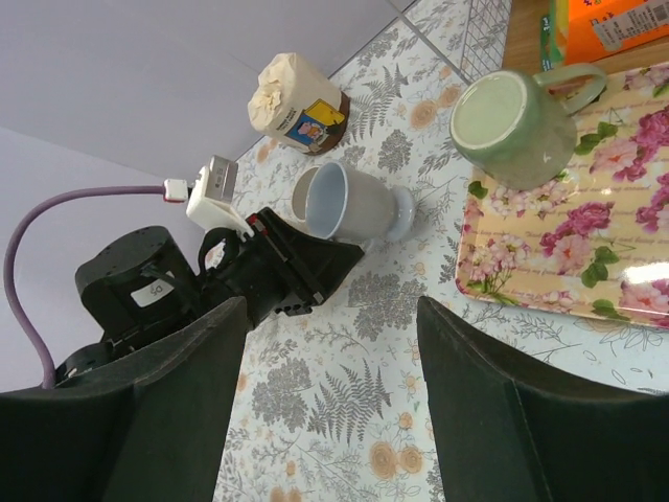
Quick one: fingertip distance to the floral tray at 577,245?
304 millimetres.

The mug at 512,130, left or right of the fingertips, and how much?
Right: 145 millimetres.

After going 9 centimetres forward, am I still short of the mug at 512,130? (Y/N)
Y.

